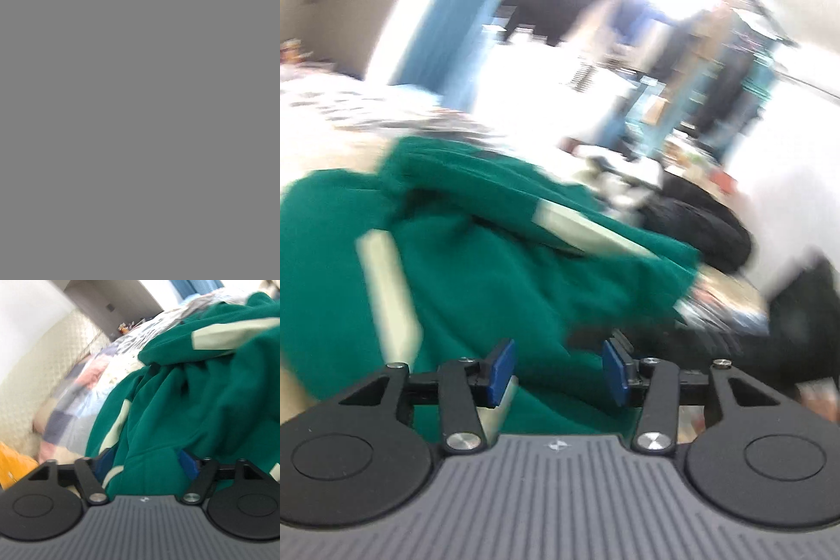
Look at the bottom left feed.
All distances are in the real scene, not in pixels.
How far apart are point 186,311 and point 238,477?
0.903 m

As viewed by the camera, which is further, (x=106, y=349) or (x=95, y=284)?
(x=95, y=284)

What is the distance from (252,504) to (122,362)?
2.768 feet

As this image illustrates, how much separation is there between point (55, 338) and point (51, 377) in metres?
0.357

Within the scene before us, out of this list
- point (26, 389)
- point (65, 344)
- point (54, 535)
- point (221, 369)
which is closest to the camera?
point (54, 535)

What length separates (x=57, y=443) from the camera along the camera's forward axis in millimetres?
662

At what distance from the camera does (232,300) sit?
1.489ft

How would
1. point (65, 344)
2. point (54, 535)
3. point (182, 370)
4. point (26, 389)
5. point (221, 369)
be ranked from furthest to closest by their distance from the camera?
1. point (65, 344)
2. point (26, 389)
3. point (182, 370)
4. point (221, 369)
5. point (54, 535)

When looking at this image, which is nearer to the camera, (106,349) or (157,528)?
(157,528)

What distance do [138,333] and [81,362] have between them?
0.492 meters

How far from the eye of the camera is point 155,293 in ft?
4.148

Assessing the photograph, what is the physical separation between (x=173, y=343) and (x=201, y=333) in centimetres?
6.5

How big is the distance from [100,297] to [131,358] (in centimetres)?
125.9

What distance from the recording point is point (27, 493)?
2.02 inches

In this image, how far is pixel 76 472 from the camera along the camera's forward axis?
0.078 m

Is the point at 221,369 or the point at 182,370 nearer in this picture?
the point at 221,369

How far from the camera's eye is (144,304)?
4.371 ft

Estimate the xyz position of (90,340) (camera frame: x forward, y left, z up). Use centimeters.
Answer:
(125.8, 45.3, 70.2)

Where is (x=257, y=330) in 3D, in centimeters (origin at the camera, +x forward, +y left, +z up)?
(15.0, -16.2, 12.4)

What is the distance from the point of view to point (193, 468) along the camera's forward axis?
96 millimetres

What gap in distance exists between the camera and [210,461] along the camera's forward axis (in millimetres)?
91

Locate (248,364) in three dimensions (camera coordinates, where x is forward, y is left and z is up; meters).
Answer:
(0.160, -0.138, 0.070)

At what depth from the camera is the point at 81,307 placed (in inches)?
47.42
